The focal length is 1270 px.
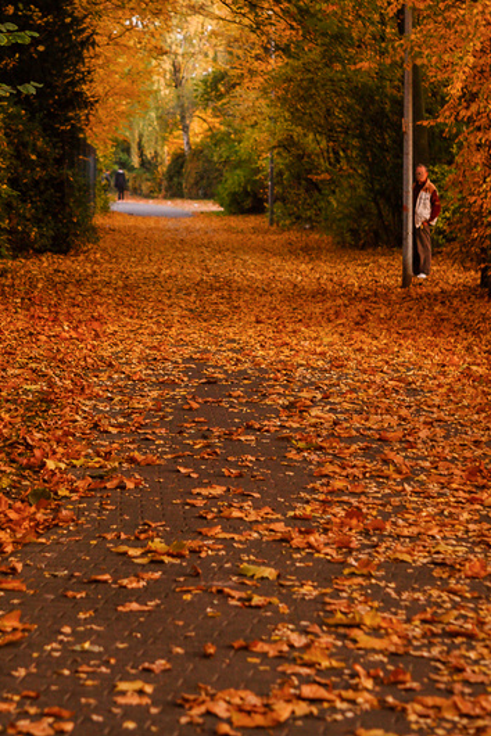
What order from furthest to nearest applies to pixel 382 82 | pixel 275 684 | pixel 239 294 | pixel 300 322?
1. pixel 382 82
2. pixel 239 294
3. pixel 300 322
4. pixel 275 684

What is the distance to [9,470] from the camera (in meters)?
8.04

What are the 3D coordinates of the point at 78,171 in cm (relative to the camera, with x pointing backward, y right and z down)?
(-2490, -332, -391)

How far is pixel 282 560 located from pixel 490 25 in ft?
33.1

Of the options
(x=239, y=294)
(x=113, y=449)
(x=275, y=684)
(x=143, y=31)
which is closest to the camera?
(x=275, y=684)

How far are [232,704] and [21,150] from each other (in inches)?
691

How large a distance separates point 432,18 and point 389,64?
21.7 feet

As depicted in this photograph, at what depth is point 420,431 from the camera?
381 inches

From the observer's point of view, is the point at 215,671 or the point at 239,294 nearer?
the point at 215,671

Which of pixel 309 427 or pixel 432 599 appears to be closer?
pixel 432 599

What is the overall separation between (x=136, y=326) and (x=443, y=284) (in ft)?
23.0

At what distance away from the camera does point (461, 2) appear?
51.8ft

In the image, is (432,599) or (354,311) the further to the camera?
(354,311)

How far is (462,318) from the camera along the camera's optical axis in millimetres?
16695

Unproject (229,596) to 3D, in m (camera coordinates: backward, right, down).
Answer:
(-5.90, -0.08, 1.03)

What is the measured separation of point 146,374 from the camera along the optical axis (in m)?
12.0

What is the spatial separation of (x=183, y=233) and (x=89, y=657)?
33836 mm

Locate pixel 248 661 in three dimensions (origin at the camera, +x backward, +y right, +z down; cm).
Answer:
(-518, 1, 115)

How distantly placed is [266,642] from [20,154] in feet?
56.3

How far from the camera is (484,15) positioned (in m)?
14.6

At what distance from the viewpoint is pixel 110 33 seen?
2950 cm

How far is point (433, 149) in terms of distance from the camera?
25.8 m

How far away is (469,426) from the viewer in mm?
9938
